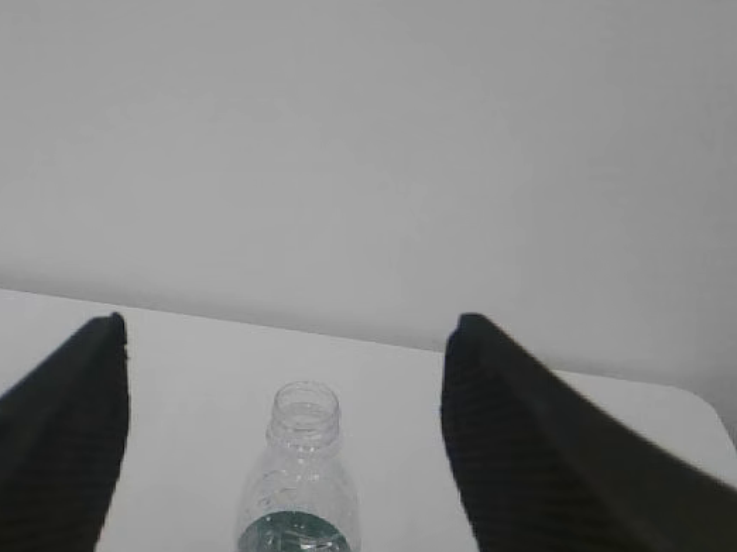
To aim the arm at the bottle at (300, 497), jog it 1.0 cm right and 17.2 cm down.
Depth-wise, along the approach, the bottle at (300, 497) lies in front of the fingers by 12.2 cm.
